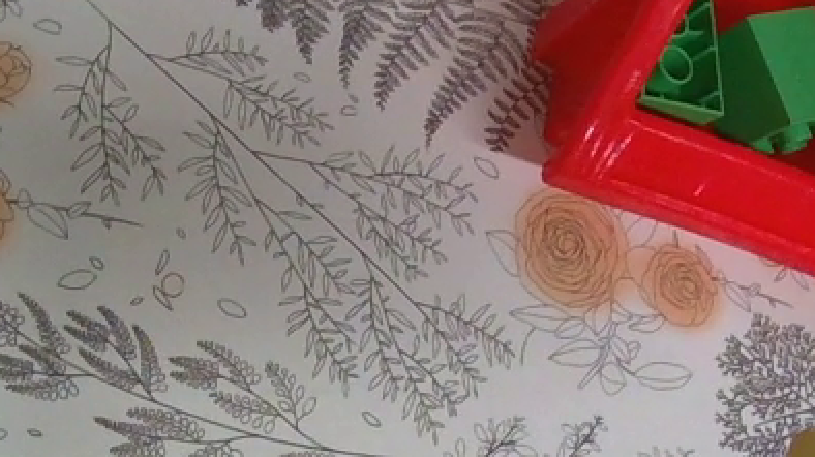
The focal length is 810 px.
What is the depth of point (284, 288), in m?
0.22
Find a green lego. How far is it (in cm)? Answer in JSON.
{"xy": [782, 75], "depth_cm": 25.7}
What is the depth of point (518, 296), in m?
0.24
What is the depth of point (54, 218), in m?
0.21
